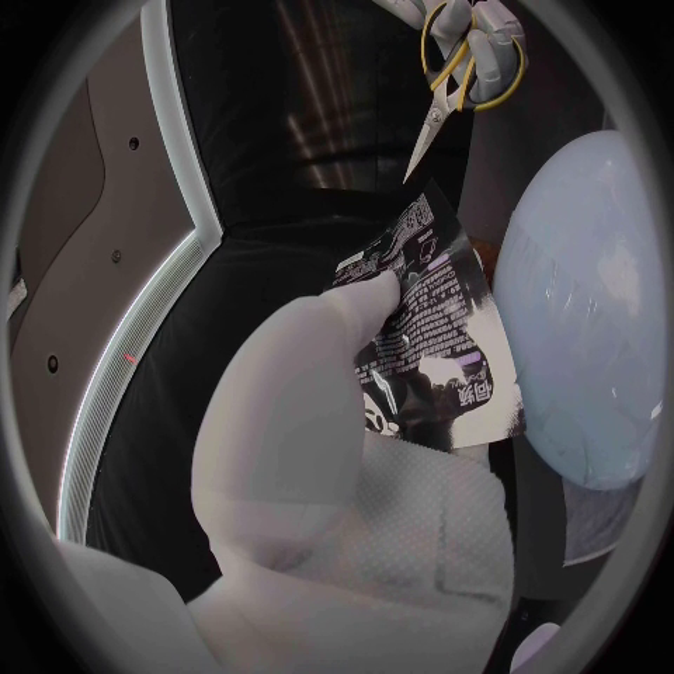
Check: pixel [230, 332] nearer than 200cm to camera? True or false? True.
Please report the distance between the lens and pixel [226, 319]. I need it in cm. About 94.1cm.
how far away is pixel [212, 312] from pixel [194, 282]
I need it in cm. About 43.1cm.
